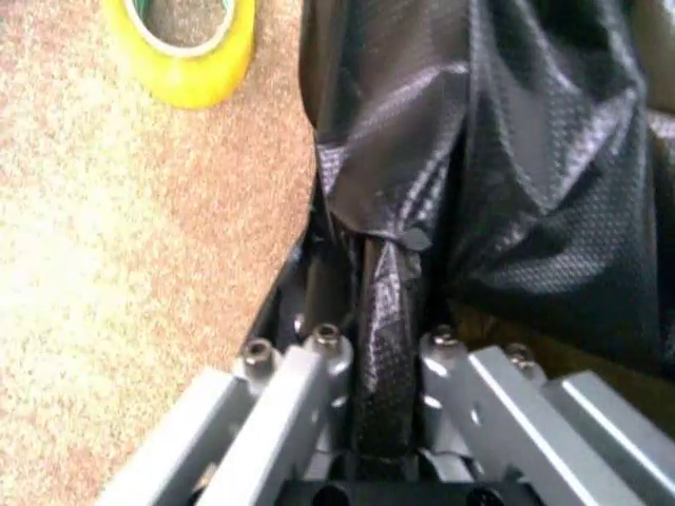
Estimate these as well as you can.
the spot at pixel <256, 32> camera depth: 343 mm
the spot at pixel <30, 470> camera depth: 278 mm
the spot at pixel <290, 38> / the spot at pixel <30, 470> distance: 370 mm
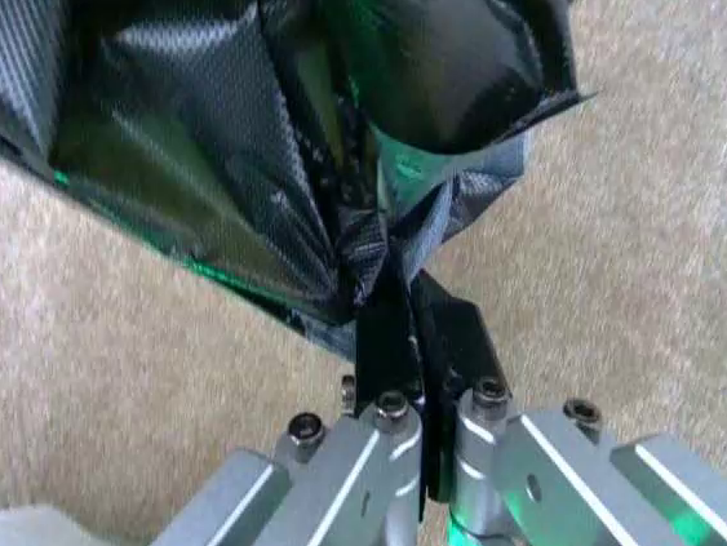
the spot at pixel <694, 94> camera depth: 393 mm
the spot at pixel <688, 319> camera depth: 351 mm
the spot at pixel <39, 449> / the spot at pixel <568, 160> distance: 496 mm
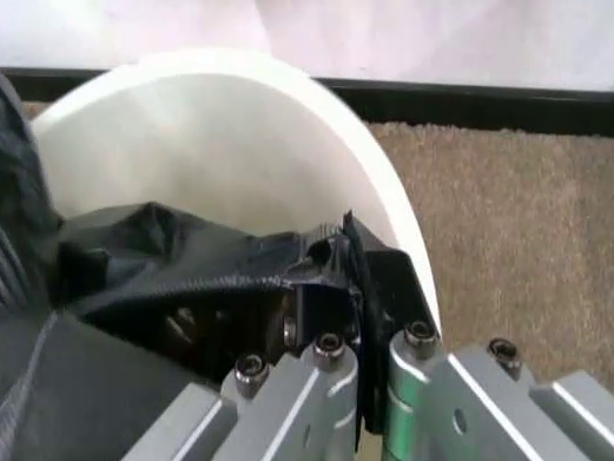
the spot at pixel <600, 196> camera depth: 455 mm
the spot at pixel <517, 453> camera depth: 63 mm
the spot at pixel <54, 0> / the spot at pixel <252, 0> distance: 272 mm
